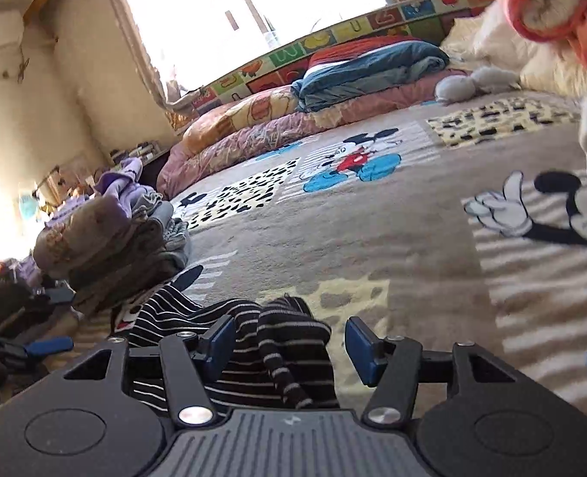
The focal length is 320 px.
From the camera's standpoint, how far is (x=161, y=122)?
1786mm

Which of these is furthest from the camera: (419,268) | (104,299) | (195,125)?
(195,125)

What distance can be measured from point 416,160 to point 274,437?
495 millimetres

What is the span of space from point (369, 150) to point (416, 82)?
52.5cm

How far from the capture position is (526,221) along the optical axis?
9.39 inches

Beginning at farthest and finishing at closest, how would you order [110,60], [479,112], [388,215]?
[110,60] > [479,112] > [388,215]

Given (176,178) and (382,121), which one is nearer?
(382,121)

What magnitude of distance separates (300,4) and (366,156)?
1316mm

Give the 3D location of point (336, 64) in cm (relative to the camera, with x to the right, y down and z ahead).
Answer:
(16.2, -64.8, 106.5)

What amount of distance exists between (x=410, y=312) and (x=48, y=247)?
0.512 m

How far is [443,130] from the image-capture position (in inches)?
21.60

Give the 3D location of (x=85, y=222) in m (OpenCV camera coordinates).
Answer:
(-0.308, -0.025, 0.405)

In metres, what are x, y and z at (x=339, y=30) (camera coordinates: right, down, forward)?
(0.219, -0.975, 1.270)

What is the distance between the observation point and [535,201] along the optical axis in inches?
9.94

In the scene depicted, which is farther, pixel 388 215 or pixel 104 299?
pixel 104 299

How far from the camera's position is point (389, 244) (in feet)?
1.012

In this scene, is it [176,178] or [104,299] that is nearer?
[104,299]

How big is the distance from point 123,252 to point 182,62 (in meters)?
1.533

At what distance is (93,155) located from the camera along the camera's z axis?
1.970m

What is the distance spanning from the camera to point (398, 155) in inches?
20.54

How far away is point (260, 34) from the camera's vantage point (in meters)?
1.463

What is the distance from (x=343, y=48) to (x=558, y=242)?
4.437 feet

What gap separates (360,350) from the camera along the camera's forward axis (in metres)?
0.100
